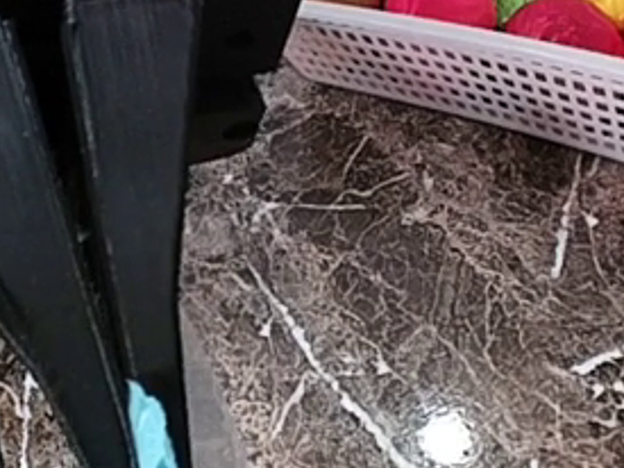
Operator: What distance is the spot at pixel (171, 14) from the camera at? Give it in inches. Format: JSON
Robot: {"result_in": 4.0}
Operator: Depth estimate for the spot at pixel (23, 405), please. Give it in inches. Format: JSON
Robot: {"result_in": 17.1}
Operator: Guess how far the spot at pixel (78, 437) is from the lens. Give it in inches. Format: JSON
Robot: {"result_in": 3.7}
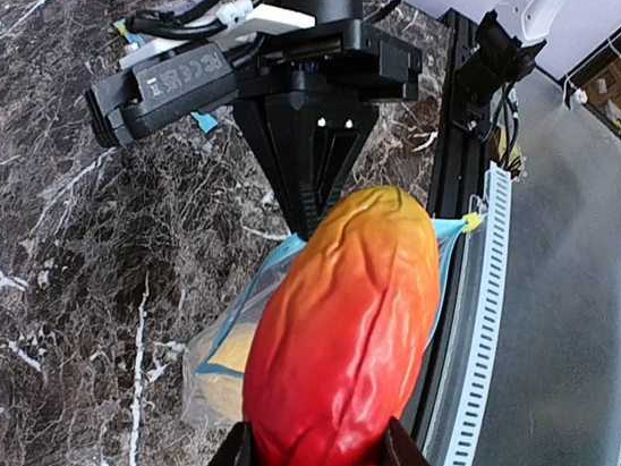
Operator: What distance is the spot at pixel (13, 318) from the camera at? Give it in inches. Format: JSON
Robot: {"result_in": 10.4}
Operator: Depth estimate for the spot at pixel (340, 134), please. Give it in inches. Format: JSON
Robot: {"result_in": 8.0}
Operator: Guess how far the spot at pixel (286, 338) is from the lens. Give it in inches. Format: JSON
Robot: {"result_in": 3.6}
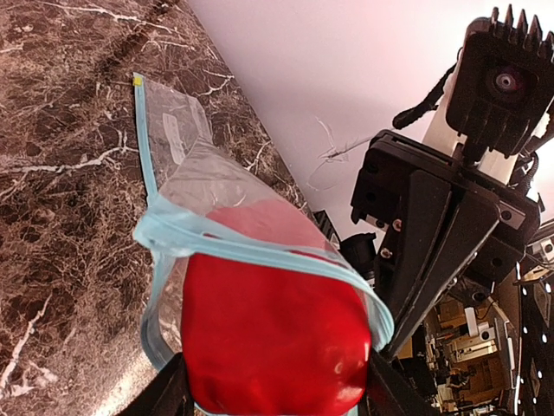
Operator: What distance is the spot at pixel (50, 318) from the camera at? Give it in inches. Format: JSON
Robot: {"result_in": 7.4}
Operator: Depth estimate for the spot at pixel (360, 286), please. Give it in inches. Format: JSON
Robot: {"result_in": 3.6}
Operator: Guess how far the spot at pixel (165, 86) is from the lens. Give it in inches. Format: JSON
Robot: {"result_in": 16.5}
